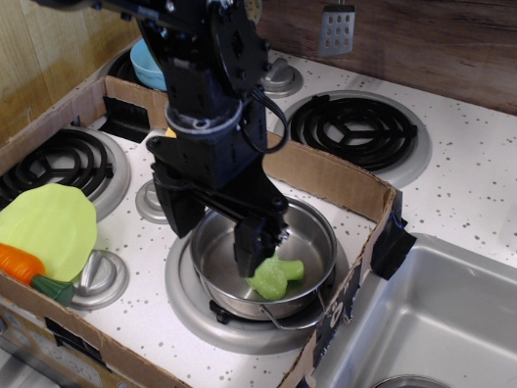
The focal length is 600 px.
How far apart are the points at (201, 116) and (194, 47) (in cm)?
3.3
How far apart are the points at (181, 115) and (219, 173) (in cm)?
3.9
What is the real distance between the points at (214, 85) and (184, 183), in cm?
9.3
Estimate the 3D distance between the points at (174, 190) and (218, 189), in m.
0.04
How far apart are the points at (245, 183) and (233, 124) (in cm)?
4.2
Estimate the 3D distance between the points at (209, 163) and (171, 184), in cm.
5.2
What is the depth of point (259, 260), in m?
0.37
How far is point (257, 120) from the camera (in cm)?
32.4
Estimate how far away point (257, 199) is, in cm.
31.9
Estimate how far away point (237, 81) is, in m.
0.28
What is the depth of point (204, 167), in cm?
32.0
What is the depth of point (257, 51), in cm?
28.9
